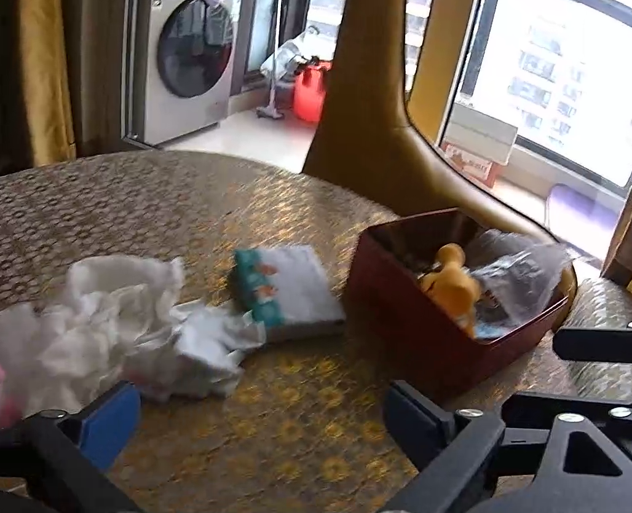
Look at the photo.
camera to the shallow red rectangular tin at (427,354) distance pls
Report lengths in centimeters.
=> 41.0 cm.
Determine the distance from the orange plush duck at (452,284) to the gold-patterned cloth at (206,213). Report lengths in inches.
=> 12.0 in.
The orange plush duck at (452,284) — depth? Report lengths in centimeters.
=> 42.8 cm.
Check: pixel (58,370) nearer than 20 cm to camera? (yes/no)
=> No.
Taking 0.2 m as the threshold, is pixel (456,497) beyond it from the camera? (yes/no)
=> No.
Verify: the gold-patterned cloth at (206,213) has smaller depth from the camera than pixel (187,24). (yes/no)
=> Yes.
